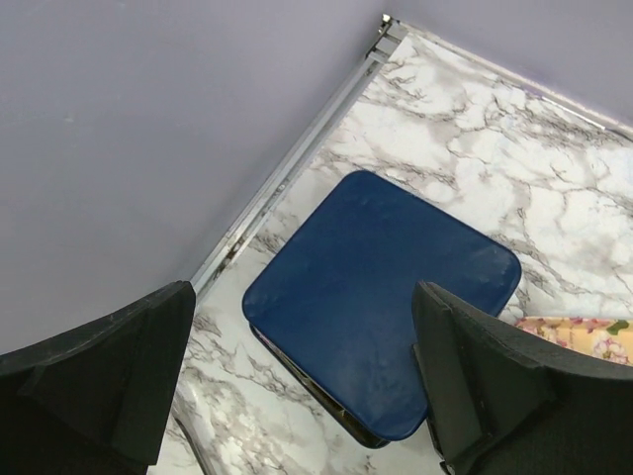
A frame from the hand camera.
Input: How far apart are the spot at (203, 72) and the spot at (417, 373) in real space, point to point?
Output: 30.6 cm
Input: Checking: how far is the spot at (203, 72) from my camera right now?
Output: 31.5 cm
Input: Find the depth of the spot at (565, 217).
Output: 45.6 cm
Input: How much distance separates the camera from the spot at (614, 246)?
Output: 44.4 cm
